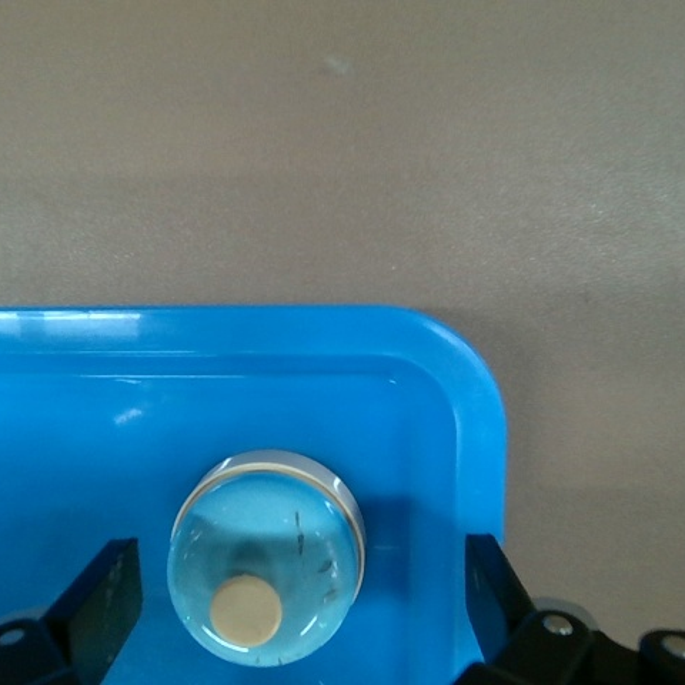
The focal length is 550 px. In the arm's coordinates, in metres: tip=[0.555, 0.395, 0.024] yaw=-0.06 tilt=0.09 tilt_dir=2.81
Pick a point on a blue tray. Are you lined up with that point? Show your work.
Blue tray: at (47, 434)
Spot straight below the gripper: (302, 545)
Offset right in the picture ≈ -0.092 m
Offset up in the picture ≈ 0.027 m
Picture right, in the arm's axes = (cos(yaw), sin(yaw)) = (cos(-0.06), sin(-0.06)) = (0.998, -0.060)
Picture up, in the arm's axes = (-sin(yaw), cos(yaw)) = (0.060, 0.998)
Move = offset right × picture right + offset up × picture up = -0.092 × (0.998, -0.060) + 0.027 × (0.060, 0.998) = (-0.090, 0.032) m
Goal = tip + move = (0.555, 0.395) + (-0.090, 0.032) = (0.465, 0.427) m
Distance to move = √((-0.090)² + 0.032²) = 0.096 m
Lined up (within 0.02 m)? 0.096 ≥ 0.02, so no
